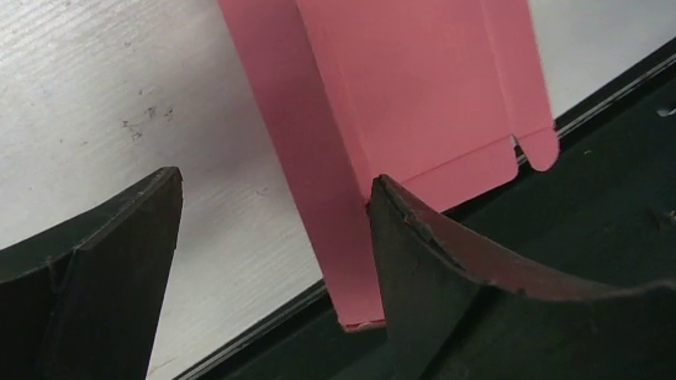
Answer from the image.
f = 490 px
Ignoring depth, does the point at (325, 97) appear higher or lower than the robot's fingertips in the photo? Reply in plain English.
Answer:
In the photo, the point at (325, 97) appears higher than the robot's fingertips.
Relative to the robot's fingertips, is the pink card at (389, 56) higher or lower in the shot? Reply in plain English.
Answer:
The pink card at (389, 56) is higher in the shot.
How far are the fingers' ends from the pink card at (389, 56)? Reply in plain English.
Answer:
Straight-line range from the fingertips to the pink card at (389, 56): 0.112 m.
